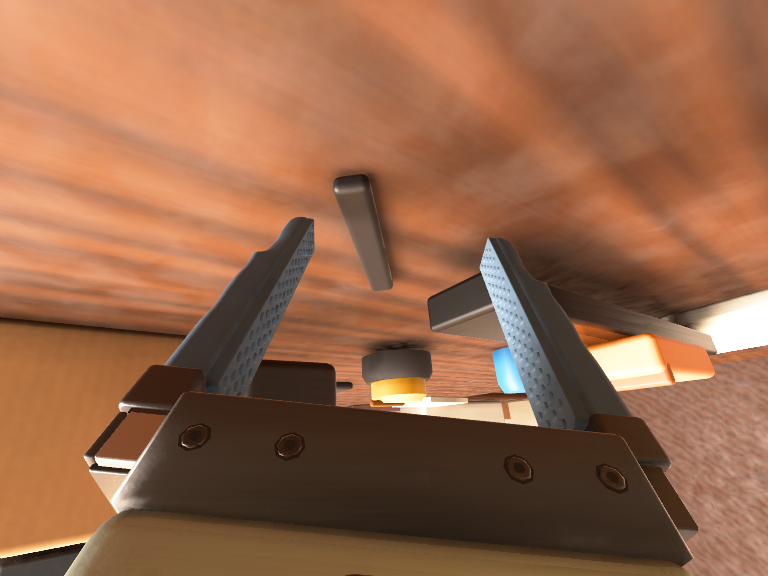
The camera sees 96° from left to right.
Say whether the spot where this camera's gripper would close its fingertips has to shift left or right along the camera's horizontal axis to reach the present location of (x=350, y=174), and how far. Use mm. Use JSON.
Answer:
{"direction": "left", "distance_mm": 23}

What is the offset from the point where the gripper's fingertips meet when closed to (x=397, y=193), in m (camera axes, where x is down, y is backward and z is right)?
(-0.028, -0.013, 0.000)

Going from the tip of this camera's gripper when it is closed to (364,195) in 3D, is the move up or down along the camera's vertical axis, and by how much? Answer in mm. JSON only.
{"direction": "up", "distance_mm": 22}

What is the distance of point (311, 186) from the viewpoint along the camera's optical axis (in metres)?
0.170

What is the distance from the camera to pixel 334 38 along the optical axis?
107mm

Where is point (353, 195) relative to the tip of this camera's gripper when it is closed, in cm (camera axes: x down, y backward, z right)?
(-2.2, 0.4, -2.2)

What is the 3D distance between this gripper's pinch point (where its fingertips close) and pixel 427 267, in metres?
0.101

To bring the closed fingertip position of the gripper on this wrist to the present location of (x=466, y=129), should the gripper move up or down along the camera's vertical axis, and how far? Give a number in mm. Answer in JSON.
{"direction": "up", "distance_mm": 44}

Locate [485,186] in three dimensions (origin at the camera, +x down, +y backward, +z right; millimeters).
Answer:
(-52, -179, 52)

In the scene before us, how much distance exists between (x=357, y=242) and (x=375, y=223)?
0.021 metres

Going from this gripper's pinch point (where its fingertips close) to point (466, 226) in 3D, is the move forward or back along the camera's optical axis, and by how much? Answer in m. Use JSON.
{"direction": "forward", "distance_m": 0.047}

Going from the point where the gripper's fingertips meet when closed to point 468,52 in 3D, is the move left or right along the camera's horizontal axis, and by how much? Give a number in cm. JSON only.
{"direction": "right", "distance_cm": 2.0}

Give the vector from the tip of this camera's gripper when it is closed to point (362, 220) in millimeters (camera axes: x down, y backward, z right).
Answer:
(-14, -16, -19)

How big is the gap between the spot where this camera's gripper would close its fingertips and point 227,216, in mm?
96

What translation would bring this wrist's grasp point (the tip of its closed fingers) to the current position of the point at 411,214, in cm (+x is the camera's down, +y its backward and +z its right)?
(-2.1, -3.1, 0.8)

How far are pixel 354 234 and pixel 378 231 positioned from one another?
1.4 cm

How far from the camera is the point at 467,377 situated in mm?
887

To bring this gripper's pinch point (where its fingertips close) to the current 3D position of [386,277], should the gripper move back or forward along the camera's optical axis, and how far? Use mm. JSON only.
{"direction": "forward", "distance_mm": 86}

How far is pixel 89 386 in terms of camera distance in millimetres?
314

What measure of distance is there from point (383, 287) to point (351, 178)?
0.121 meters
